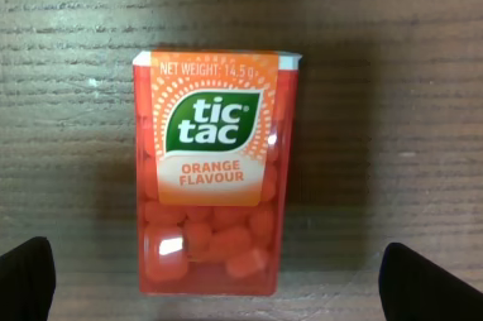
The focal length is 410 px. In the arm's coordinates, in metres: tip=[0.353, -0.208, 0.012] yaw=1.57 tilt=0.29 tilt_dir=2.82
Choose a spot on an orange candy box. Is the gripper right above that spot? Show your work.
Orange candy box: pixel (216, 191)
Where the gripper would land: (209, 254)
Offset right in the picture ~ 0.001 m
Offset up in the picture ~ 0.017 m
Picture right, in the arm's axes = (cos(yaw), sin(yaw)) = (cos(1.57), sin(1.57)) = (0.001, 1.000)
Picture up, in the arm's axes = (-sin(yaw), cos(yaw)) = (-1.000, 0.001)
Move = offset right * picture right + offset up * picture up = 0.001 * (0.001, 1.000) + 0.017 * (-1.000, 0.001) = (-0.017, 0.001) m
Goal = tip + move = (0.353, -0.208) + (-0.017, 0.001) = (0.336, -0.207) m
Distance to move = sqrt((-0.017)**2 + 0.001**2) = 0.017 m
Lined up (within 0.02 m)? 0.017 < 0.02, so yes
